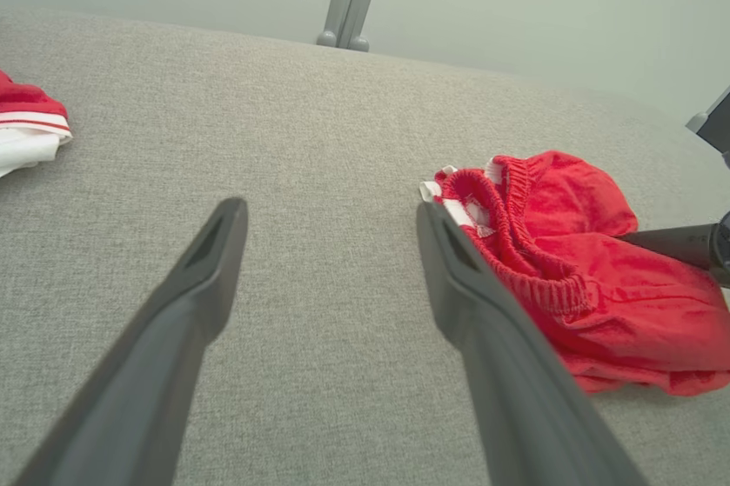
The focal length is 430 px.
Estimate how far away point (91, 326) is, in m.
0.193
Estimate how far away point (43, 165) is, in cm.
24.5
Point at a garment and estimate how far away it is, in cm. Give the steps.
Location: (626, 308)
Endpoints: (498, 156), (696, 393)
Size in the image = √((696 − 498)² + (393 − 156)²) = 309 px
Actual size ≈ 17.0 cm
Distance = focal length × actual size ÷ size in the image = 430 × 17.0 ÷ 309 = 23.7 cm
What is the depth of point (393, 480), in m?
0.186
